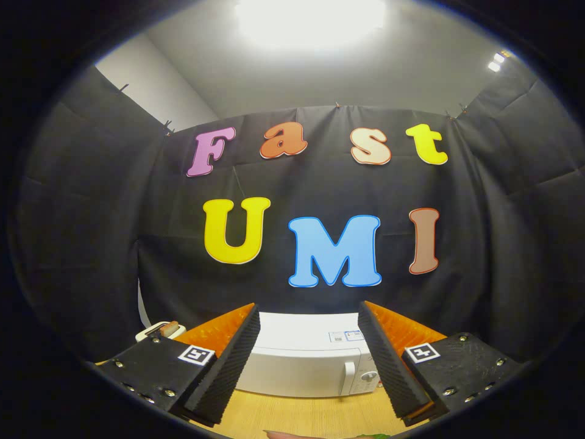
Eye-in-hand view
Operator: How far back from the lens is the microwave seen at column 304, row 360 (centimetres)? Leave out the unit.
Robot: 33.4
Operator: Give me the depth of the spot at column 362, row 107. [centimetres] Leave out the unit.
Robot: 88.4
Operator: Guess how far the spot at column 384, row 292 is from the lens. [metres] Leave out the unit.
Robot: 0.634
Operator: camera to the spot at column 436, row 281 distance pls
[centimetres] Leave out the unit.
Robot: 60.4
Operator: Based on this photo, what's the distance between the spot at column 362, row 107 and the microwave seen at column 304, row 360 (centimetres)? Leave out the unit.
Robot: 125.0
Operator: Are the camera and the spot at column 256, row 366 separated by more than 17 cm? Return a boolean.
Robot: True
